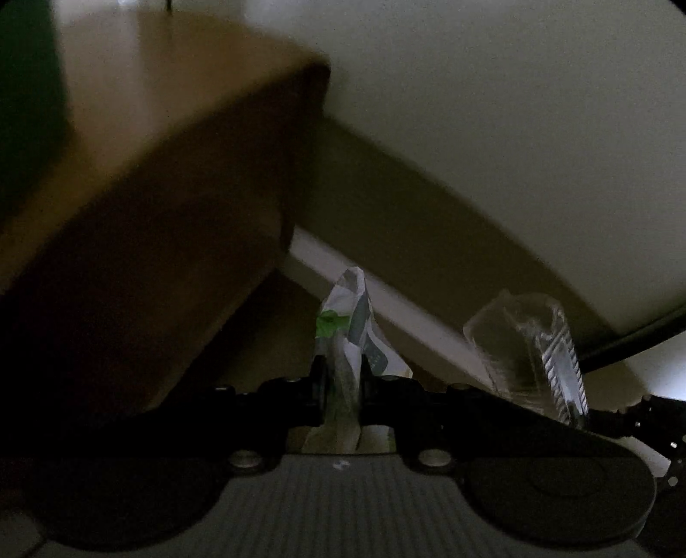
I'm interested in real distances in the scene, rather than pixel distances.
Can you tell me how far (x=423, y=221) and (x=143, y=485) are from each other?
0.39 metres

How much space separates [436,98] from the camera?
262mm

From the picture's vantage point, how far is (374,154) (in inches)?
13.71

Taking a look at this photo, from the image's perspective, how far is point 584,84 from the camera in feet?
0.55

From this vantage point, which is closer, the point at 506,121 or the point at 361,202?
the point at 506,121

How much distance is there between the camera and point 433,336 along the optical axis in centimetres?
52.8

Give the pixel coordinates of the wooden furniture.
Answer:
(180,180)

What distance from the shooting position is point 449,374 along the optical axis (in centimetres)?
53.7

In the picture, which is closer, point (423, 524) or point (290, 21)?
point (423, 524)

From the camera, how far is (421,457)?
5.8 cm

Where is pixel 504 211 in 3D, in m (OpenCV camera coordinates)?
(0.174, -0.074, 0.312)

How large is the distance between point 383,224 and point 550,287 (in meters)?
0.24

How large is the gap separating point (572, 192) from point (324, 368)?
290 mm

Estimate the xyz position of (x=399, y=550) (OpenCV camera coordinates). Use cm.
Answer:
(0.9, 4.2, 3.6)

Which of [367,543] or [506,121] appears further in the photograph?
[506,121]

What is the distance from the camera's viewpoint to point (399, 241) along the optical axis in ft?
1.43

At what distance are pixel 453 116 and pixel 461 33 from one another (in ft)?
0.28

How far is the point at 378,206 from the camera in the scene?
0.41 meters
